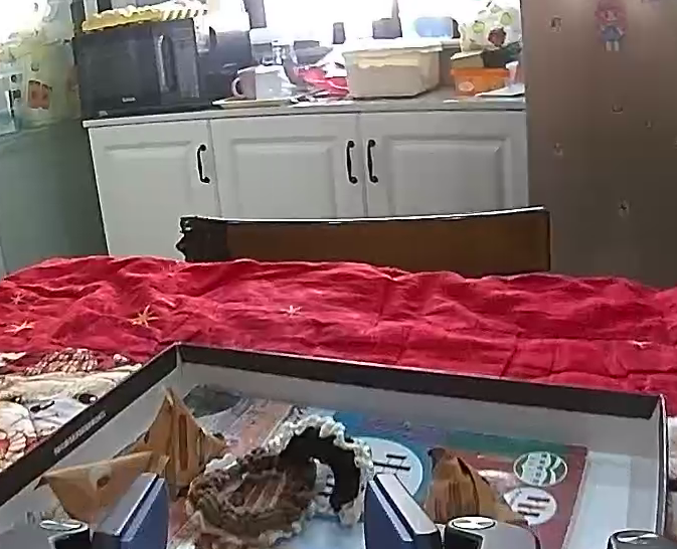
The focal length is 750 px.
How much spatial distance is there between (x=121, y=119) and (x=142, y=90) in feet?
0.34

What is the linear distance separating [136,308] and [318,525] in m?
0.36

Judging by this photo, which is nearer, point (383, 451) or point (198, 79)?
point (383, 451)

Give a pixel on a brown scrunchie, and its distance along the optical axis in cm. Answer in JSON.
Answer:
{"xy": [248, 501], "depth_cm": 35.7}

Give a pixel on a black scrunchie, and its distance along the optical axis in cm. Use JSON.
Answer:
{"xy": [334, 466], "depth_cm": 34.8}

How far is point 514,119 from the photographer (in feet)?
5.76

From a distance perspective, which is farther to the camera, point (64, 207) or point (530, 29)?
point (64, 207)

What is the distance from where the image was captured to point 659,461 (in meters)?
0.35

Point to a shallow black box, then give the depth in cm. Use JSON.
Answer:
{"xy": [417, 386], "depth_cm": 43.8}

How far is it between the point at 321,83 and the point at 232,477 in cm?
180.2

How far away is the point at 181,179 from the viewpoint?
2.13 meters

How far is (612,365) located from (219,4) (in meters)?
2.12

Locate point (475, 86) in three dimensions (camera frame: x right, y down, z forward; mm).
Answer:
(361, -490, 1902)

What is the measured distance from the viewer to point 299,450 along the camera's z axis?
37.0cm

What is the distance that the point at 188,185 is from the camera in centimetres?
213.1

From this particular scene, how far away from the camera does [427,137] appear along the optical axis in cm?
184.5

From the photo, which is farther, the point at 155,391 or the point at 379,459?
the point at 155,391

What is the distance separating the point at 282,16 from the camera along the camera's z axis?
236.4 cm

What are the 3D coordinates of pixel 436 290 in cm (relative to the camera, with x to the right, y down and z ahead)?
(8.4, 1.3, 64.7)

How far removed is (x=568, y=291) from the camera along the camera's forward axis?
24.35 inches
